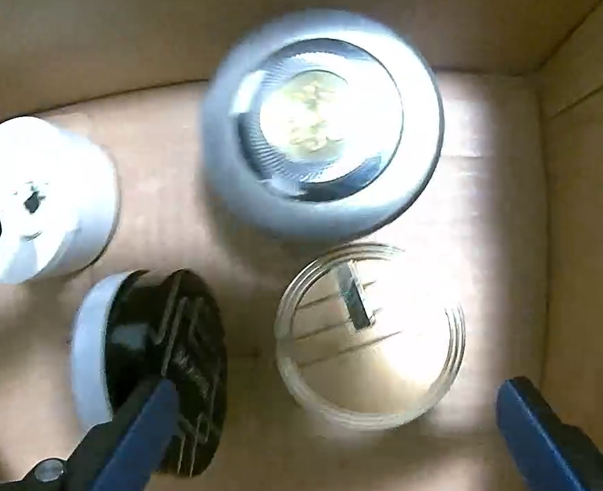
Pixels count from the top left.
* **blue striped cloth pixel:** Blue striped cloth not found
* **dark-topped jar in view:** Yes
